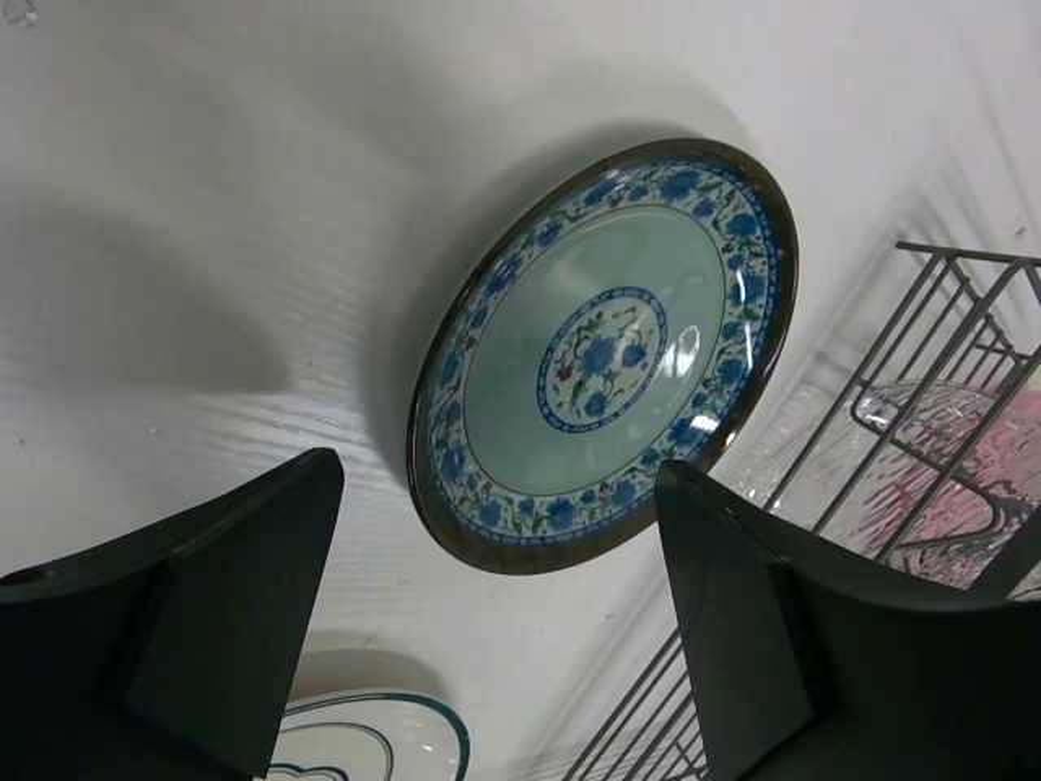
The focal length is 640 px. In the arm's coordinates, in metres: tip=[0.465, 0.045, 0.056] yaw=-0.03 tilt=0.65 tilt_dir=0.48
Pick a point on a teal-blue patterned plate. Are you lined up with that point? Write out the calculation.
Teal-blue patterned plate: pixel (610, 349)
Where the gripper would land if lowered vertically: (435, 406)
Gap right in the image: about 0.067 m
Gap up in the image: about -0.006 m (measured parallel to the ground, though from here the point appears above the landing spot)
Image right, in the arm's axes = (cos(yaw), sin(yaw)) = (cos(-0.03), sin(-0.03)) = (1.000, -0.030)
Image up, in the arm's axes = (-sin(yaw), cos(yaw)) = (0.030, 1.000)
Move = gap right * image right + gap up * image up = 0.067 * (1.000, -0.030) + (-0.006) * (0.030, 1.000) = (0.067, -0.008) m
New position = tip + move = (0.465, 0.045) + (0.067, -0.008) = (0.532, 0.037) m
Length of the move = sqrt(0.067^2 + (-0.008)^2) = 0.067 m
Lined up (within 0.02 m)? 0.067 >= 0.02, so no
